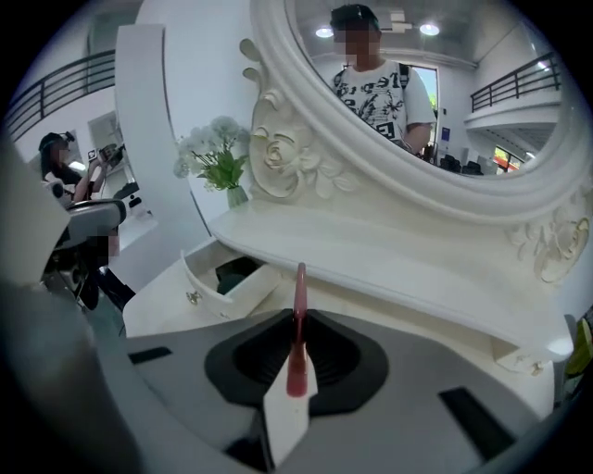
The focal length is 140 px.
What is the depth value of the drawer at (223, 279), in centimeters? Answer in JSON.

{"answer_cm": 19.2}

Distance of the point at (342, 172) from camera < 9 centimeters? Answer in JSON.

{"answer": false}

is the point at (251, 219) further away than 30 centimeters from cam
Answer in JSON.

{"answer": false}

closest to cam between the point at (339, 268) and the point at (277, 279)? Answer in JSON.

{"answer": "point at (339, 268)"}

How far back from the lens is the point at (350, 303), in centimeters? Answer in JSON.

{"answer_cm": 19.9}

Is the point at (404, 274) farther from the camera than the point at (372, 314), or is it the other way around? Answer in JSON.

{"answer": "point at (372, 314)"}

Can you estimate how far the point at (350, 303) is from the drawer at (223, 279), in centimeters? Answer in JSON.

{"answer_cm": 19.7}

